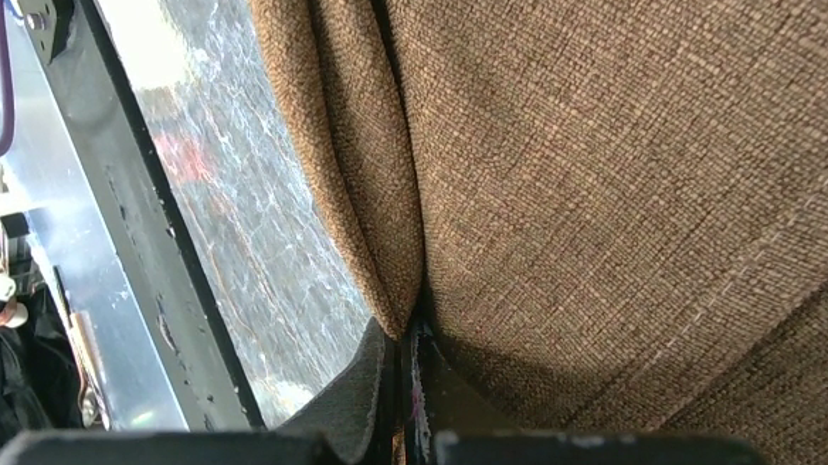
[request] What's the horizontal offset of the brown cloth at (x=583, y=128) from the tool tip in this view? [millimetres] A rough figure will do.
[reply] right by 31 millimetres
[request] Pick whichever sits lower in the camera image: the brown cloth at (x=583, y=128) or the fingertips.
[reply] the fingertips
